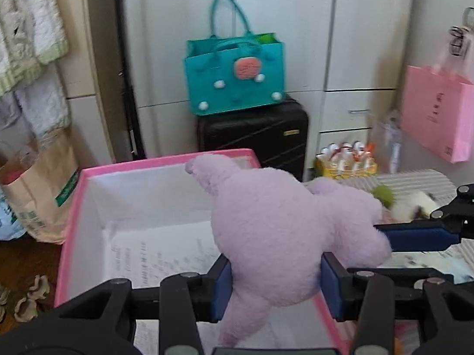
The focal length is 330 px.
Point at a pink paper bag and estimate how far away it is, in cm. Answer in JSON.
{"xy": [437, 113], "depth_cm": 96.4}
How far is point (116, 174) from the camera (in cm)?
34.9
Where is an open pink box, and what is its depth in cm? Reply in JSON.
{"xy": [77, 213], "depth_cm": 27.8}
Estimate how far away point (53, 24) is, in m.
0.749
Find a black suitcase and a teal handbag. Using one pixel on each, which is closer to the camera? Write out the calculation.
Black suitcase: at (255, 135), depth ≈ 98.8 cm
Teal handbag: at (235, 74), depth ≈ 88.5 cm
Depths: 88.5 < 98.8
Closer: teal handbag
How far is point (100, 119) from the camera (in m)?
1.133
